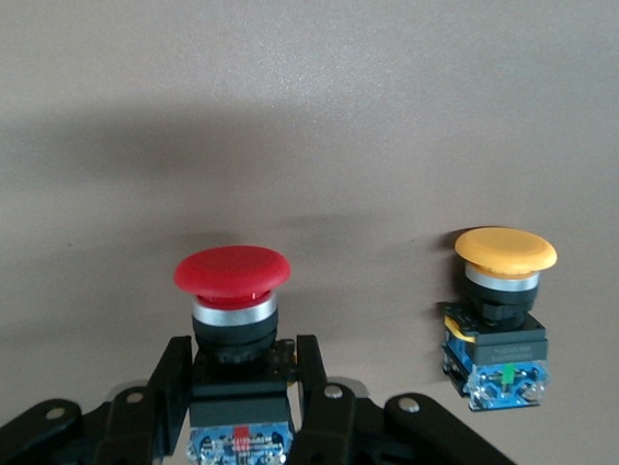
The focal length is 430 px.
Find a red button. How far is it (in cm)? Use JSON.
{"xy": [232, 278], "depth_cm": 13.4}
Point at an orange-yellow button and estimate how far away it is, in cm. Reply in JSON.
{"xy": [503, 251], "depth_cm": 17.5}
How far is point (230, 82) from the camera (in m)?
0.176
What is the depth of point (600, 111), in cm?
18.8
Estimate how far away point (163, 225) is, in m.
0.187
